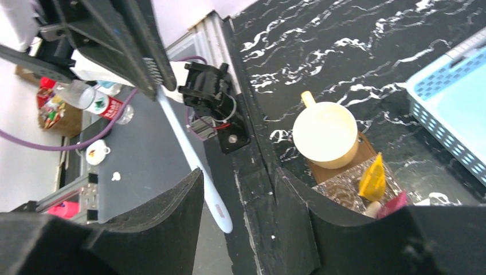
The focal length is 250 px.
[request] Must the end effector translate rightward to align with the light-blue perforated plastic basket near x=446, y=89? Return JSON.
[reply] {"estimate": true}
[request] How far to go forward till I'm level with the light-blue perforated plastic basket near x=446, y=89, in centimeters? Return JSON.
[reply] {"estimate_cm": 21.9}
